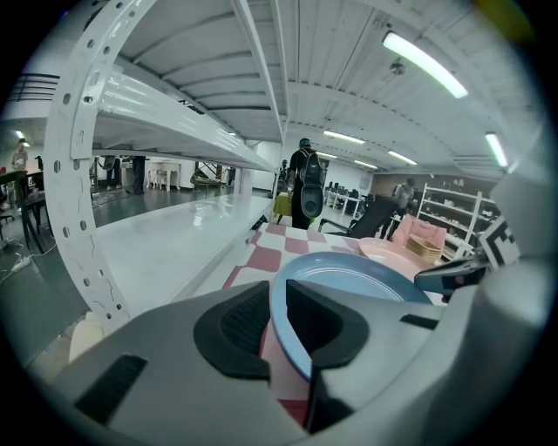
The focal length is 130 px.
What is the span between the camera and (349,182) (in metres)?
5.05

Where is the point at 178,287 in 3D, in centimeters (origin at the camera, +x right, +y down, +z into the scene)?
(-22.8, 16.3, 24.0)

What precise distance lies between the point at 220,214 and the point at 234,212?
0.12 metres

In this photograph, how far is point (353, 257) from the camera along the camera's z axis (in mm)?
238

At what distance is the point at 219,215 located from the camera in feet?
2.61

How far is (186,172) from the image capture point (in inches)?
117.46

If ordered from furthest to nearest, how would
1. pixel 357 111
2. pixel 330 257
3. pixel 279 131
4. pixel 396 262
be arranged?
1. pixel 357 111
2. pixel 279 131
3. pixel 396 262
4. pixel 330 257

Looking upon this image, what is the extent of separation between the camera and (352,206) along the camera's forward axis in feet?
16.22

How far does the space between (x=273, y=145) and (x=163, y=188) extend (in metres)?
4.17

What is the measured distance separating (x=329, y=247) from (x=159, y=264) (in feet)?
1.61

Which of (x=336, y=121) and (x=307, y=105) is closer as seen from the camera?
(x=307, y=105)

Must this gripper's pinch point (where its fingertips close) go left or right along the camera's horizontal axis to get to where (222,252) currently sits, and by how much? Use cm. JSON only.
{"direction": "left", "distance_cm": 20.7}

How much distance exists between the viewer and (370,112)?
2.09m

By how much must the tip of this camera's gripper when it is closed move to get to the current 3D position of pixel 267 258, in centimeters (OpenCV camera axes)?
(-2.9, 3.3, 16.3)

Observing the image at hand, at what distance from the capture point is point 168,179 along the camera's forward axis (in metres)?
2.63

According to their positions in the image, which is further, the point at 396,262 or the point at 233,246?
the point at 233,246

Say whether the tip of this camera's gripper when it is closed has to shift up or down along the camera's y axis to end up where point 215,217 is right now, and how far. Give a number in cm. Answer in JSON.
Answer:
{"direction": "up", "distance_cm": 5.7}

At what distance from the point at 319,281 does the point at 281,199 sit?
1986 mm

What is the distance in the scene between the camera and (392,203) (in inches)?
33.51

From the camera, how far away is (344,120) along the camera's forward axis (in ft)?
9.24

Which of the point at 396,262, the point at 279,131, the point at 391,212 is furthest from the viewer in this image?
the point at 279,131

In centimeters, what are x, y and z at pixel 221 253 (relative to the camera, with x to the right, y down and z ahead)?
(-20.0, 12.6, 44.1)

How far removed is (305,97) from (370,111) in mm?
1402

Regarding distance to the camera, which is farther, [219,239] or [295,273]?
[219,239]

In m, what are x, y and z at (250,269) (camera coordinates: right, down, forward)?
(-0.048, 0.095, 0.230)

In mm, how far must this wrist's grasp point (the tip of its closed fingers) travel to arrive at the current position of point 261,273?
129

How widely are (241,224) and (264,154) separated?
5.05 m
